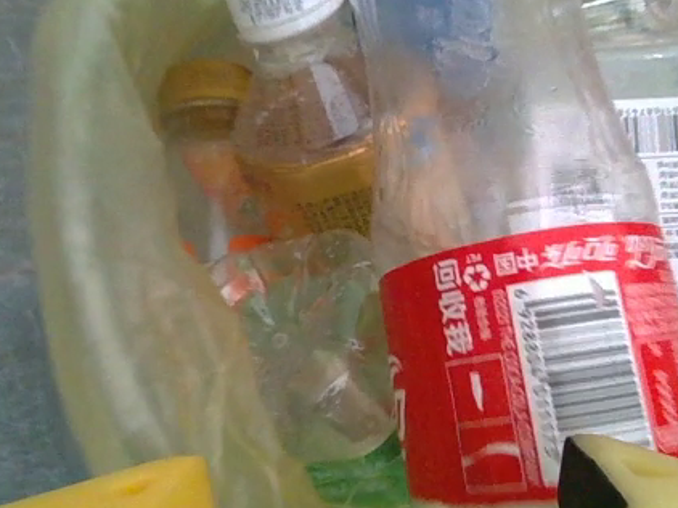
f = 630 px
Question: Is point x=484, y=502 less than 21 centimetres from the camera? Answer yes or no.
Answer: yes

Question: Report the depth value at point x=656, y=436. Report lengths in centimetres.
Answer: 11.5 centimetres

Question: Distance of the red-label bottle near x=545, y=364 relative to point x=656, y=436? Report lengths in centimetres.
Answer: 2.4 centimetres

